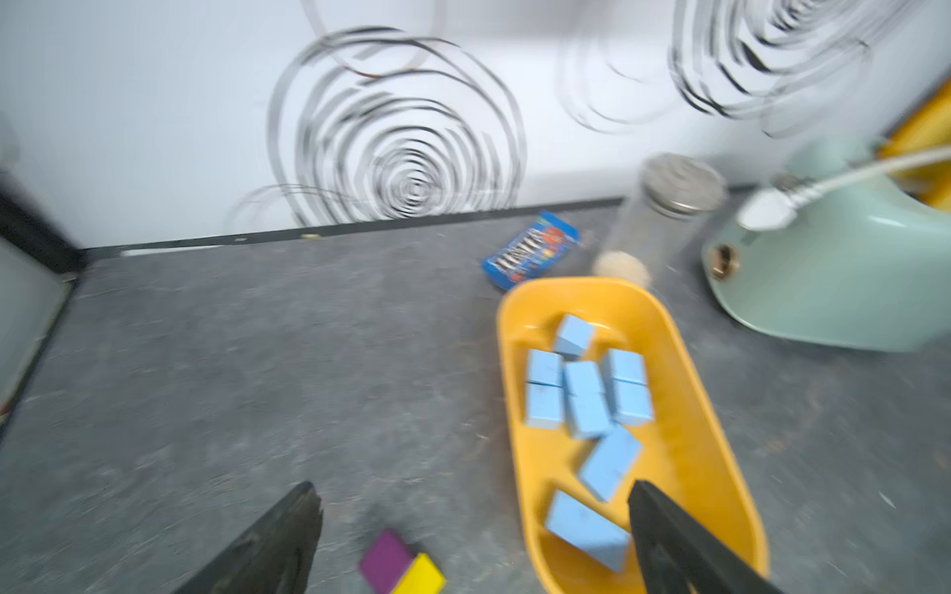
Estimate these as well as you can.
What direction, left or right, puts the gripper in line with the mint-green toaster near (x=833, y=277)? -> Right
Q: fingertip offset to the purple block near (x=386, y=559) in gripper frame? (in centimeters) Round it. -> Left by 6 cm / down by 17 cm / forward by 7 cm
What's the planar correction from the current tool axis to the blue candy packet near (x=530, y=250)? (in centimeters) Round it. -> Right by 7 cm / down by 5 cm
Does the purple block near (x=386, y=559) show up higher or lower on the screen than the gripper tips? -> Lower
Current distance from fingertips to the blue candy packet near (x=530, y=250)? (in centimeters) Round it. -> ~35 cm
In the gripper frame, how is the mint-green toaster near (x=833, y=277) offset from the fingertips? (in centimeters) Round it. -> Right by 33 cm / down by 3 cm / forward by 21 cm
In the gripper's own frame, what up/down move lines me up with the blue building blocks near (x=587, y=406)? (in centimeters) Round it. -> Down by 13 cm
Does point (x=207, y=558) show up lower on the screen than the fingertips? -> Yes
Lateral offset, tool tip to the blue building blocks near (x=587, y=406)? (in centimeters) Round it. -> Right by 10 cm
